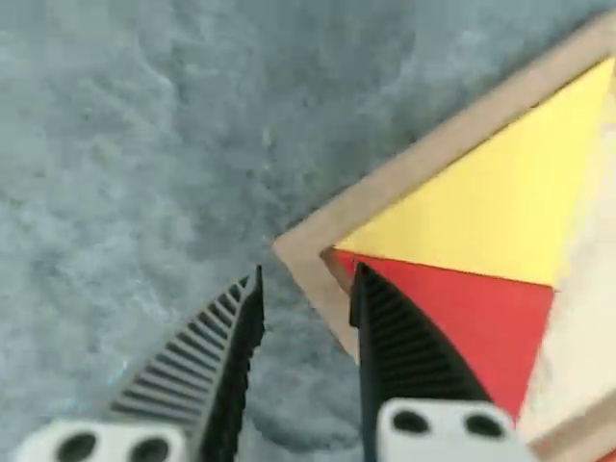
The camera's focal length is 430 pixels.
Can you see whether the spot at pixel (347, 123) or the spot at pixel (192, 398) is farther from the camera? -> The spot at pixel (347, 123).
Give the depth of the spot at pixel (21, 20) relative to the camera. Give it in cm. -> 12.3 cm.
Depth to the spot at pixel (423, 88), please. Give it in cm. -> 12.3 cm.
